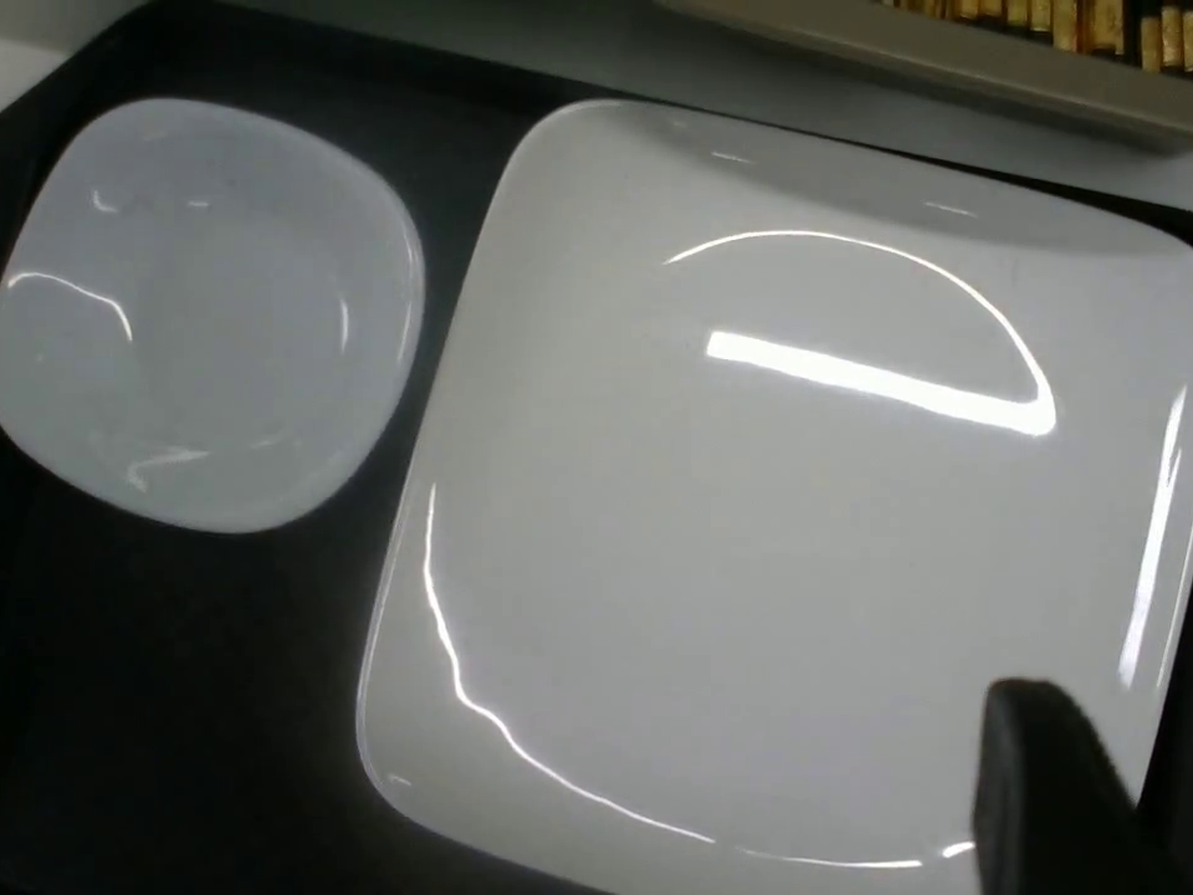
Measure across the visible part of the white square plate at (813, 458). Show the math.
Real size ≈ 24.2 cm
Opposite edges: (418, 446), (1179, 625)
Size in the image = sqrt((1179 - 418)^2 + (625 - 446)^2) = 782 px
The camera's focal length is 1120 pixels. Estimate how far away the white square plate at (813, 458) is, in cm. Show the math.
Depth = focal length * real size / size in the image = 1120 * 24.2 / 782 = 34.7 cm
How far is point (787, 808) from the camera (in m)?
0.350
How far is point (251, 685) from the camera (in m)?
0.356
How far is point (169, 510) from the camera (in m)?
0.346
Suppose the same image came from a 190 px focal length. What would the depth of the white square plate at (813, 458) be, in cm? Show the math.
Depth = focal length * real size / size in the image = 190 * 24.2 / 782 = 5.9 cm
